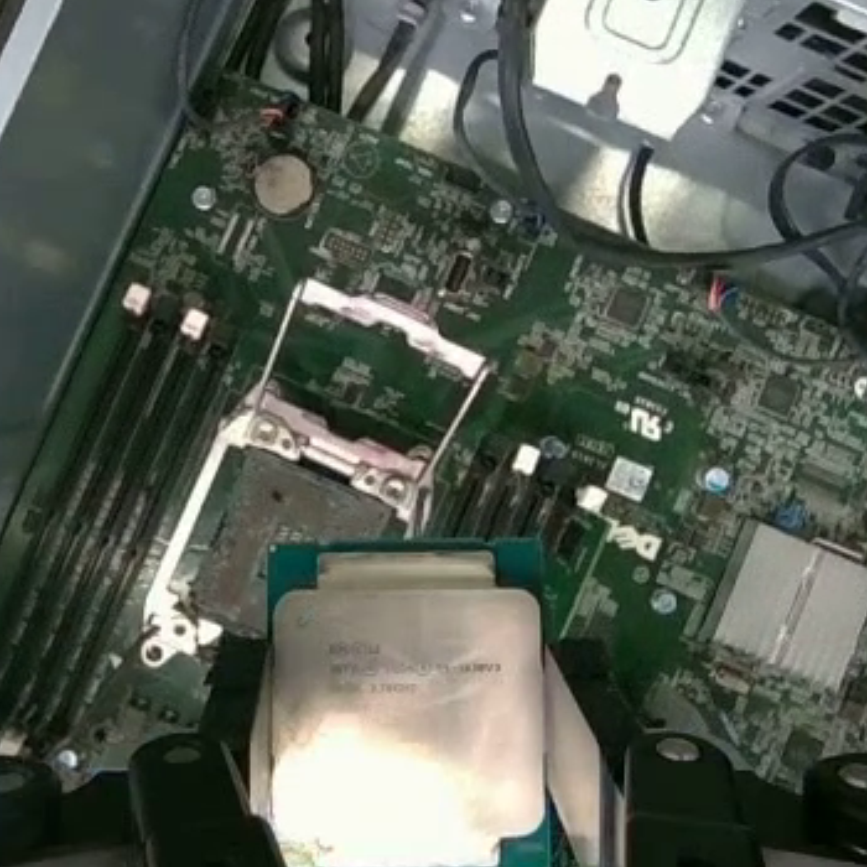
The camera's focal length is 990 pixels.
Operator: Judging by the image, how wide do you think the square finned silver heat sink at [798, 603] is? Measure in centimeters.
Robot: 4.6 cm
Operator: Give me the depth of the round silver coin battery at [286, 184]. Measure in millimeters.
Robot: 328 mm
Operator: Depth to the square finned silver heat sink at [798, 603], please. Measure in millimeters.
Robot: 315 mm
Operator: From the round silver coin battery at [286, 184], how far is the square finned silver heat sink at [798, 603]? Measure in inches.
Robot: 8.5 in
